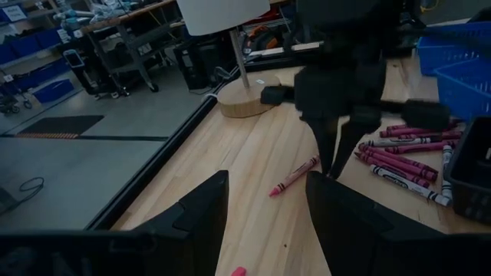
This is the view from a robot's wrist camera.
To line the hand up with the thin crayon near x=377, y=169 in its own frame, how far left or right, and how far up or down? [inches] Right: 5.7 in / down: 3.1 in
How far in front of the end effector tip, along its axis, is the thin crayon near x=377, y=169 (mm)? 170 mm
